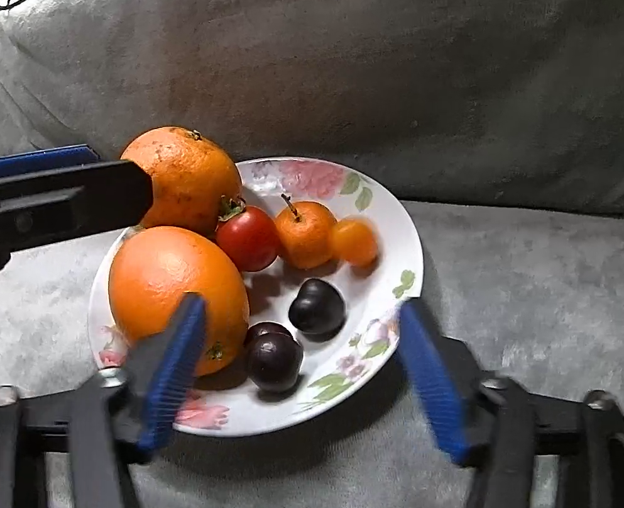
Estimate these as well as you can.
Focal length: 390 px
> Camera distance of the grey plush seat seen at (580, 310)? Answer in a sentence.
The z-distance from the camera to the grey plush seat seen at (580, 310) is 6.8 inches.
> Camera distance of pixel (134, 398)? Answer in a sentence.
The z-distance from the camera to pixel (134, 398) is 2.8 inches.
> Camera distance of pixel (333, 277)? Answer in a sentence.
The z-distance from the camera to pixel (333, 277) is 8.3 inches.
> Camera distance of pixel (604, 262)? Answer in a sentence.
The z-distance from the camera to pixel (604, 262) is 7.3 inches.
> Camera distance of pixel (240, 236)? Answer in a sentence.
The z-distance from the camera to pixel (240, 236) is 7.4 inches.
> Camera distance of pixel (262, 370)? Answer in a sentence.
The z-distance from the camera to pixel (262, 370) is 5.9 inches.
